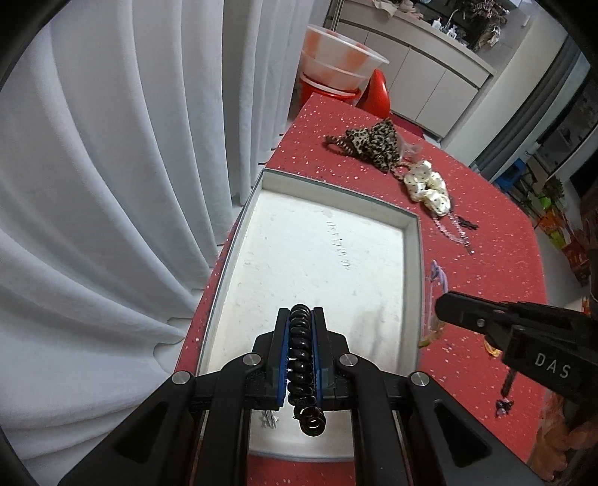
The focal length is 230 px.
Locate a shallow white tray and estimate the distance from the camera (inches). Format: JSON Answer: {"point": [299, 243], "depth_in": 10.2}
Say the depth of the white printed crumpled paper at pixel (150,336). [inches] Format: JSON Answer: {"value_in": null}
